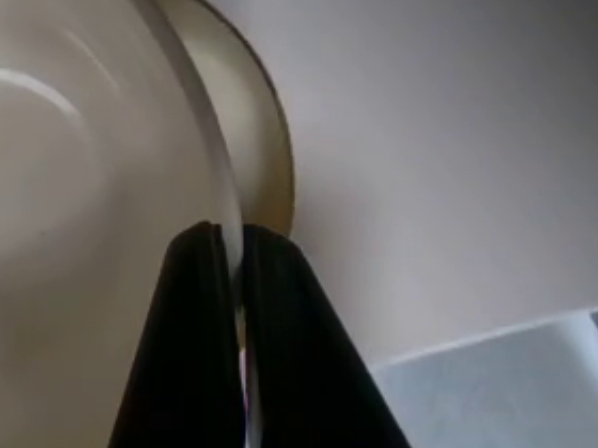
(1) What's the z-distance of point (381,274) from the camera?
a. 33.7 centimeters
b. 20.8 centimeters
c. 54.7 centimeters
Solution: b.
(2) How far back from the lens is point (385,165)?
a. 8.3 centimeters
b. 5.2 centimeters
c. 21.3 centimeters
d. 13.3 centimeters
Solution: c.
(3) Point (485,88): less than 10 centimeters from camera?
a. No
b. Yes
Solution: a.
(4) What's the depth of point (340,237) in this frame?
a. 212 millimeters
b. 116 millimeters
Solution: a.
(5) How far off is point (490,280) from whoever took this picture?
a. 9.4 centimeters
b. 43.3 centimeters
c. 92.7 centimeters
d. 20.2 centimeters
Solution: d.
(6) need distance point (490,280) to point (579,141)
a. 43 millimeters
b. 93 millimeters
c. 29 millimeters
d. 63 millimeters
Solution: a.
